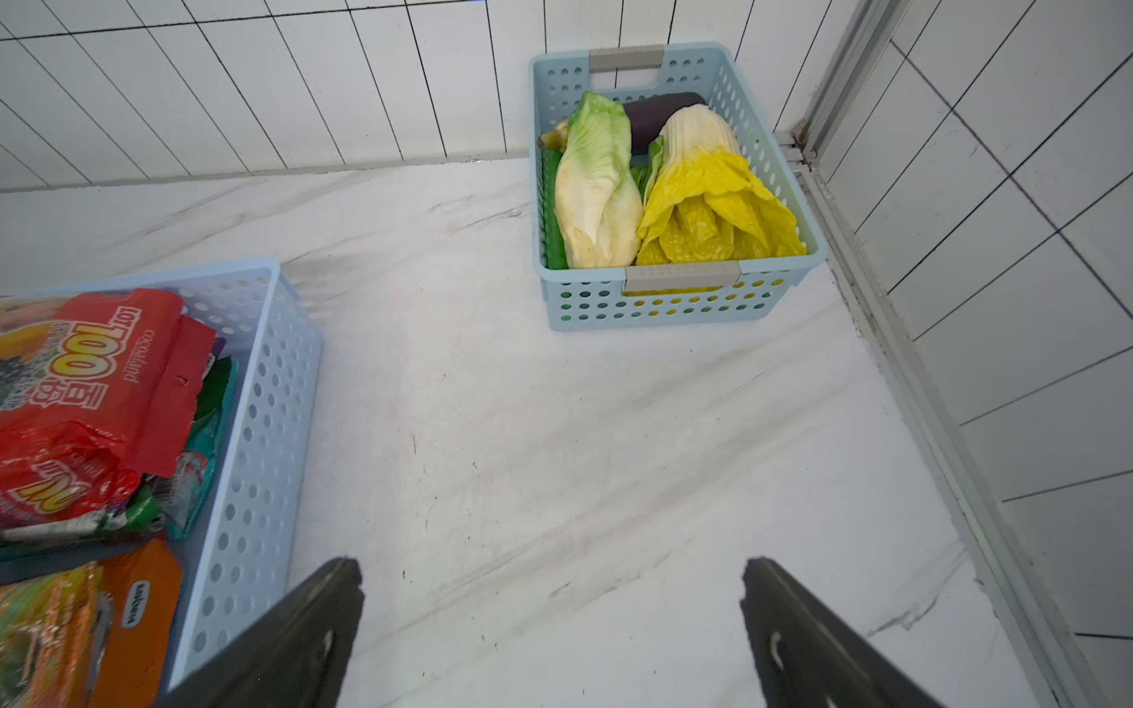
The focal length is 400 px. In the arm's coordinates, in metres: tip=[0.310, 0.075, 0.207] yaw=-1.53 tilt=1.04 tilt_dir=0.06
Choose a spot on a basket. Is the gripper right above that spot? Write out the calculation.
Basket: pixel (595, 298)
Spot straight below the gripper: (562, 613)
Error right in the picture ≈ 0.028 m
Error up in the picture ≈ 0.193 m
Picture right, in the arm's axes = (cos(yaw), sin(yaw)) = (cos(-1.53), sin(-1.53)) = (0.041, -0.999)
Picture up, in the arm's axes = (-sin(yaw), cos(yaw)) = (0.999, 0.041)
Move = error right * picture right + error up * picture up = 0.028 * (0.041, -0.999) + 0.193 * (0.999, 0.041) = (0.194, -0.020) m
Goal = tip + move = (0.310, 0.075) + (0.194, -0.020) = (0.504, 0.055) m
Distance to move = sqrt(0.194^2 + (-0.020)^2) = 0.195 m
Lined up (within 0.02 m)? 0.195 >= 0.02, so no
